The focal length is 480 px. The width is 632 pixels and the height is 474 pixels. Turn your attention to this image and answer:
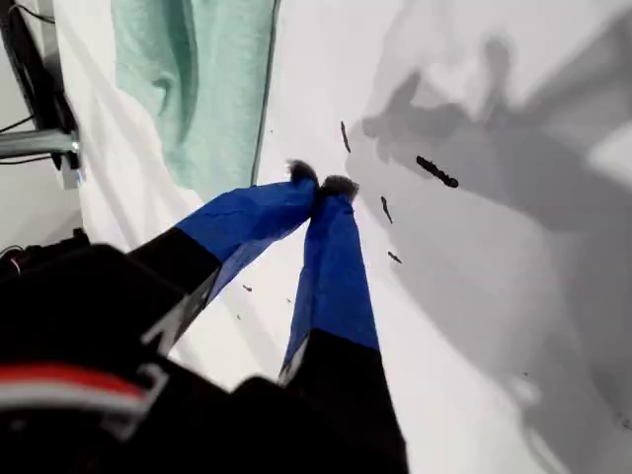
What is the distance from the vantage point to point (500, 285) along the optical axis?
148 mm

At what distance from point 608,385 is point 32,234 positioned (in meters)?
0.98

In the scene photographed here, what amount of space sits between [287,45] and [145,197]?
0.979ft

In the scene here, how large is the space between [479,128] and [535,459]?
0.11m

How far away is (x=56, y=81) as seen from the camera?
658 millimetres

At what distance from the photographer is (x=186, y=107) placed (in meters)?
0.29

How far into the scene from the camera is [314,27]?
0.18m

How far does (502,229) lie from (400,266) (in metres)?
0.05

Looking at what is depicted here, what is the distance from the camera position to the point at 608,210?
0.12 meters

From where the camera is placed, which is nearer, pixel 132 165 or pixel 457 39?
pixel 457 39

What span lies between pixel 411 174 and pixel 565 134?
5.4 centimetres

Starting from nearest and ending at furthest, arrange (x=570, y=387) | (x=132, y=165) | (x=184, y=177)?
(x=570, y=387), (x=184, y=177), (x=132, y=165)

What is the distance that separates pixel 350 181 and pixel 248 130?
0.07 meters

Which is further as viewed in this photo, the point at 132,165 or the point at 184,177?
the point at 132,165

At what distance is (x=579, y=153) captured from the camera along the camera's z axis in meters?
0.12

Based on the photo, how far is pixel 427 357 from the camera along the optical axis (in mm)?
188

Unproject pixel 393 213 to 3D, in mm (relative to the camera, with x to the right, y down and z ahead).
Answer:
(29, -9, 177)

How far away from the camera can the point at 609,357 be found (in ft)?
0.42

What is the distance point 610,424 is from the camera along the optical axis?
0.434 ft

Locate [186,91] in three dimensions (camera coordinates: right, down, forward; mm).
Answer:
(-73, -84, 278)

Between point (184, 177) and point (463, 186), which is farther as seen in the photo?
point (184, 177)

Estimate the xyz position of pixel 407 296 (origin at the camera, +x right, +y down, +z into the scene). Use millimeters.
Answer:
(36, 23, 186)

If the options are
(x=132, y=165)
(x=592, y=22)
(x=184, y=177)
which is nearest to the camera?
(x=592, y=22)
